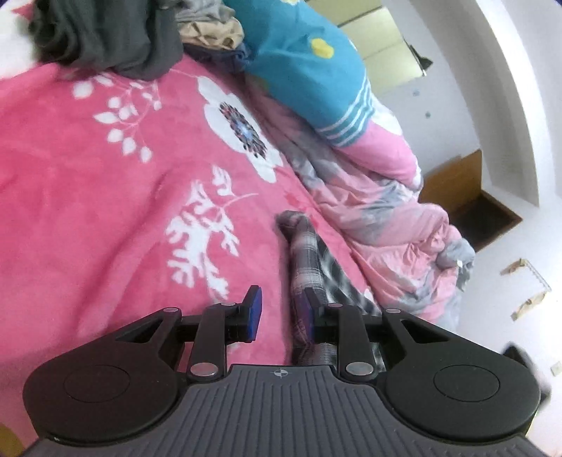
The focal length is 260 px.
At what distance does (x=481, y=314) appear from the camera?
1.562 meters

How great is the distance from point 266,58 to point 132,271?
0.491m

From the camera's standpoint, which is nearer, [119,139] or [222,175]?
[119,139]

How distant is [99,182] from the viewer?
0.115 meters

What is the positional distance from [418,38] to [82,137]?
9.497ft

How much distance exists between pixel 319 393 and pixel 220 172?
0.229 m

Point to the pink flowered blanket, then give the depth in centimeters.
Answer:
[105, 192], 11.8 centimeters

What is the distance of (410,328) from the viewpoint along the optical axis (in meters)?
0.080

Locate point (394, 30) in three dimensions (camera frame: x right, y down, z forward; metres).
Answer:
(0.932, -1.643, 1.551)

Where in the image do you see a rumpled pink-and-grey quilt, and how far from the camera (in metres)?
[386, 229], 0.735 metres

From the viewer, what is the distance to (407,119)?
2.263 metres

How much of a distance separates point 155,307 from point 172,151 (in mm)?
136

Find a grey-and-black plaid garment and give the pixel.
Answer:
[306, 252]

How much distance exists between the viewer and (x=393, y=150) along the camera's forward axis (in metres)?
0.669

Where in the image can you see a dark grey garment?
(105, 36)

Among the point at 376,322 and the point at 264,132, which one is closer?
the point at 376,322

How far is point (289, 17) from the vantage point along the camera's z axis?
385 millimetres

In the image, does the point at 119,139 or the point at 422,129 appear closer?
the point at 119,139

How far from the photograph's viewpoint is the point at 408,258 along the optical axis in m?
0.820

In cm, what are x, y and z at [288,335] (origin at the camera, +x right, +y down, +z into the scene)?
(0.7, 9.3, 22.0)

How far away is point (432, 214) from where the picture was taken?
0.819 metres
